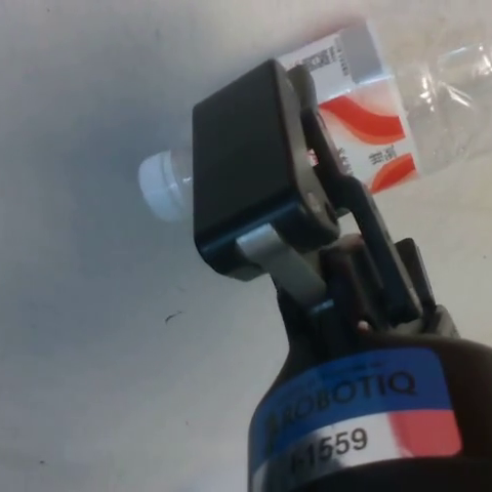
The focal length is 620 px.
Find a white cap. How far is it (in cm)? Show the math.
Position in the image: (157, 176)
Edge pixels: (152, 157), (171, 221)
Apparent size = √((171 − 152)² + (221 − 157)²) = 67 px
Physical size ≈ 3.0 cm
Depth = focal length × physical size ÷ apparent size = 620 × 3.0 ÷ 67 = 27.8 cm
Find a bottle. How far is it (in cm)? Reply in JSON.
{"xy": [405, 122], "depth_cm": 24.3}
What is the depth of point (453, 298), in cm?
40.4
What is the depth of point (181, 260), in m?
0.37
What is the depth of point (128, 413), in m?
0.47
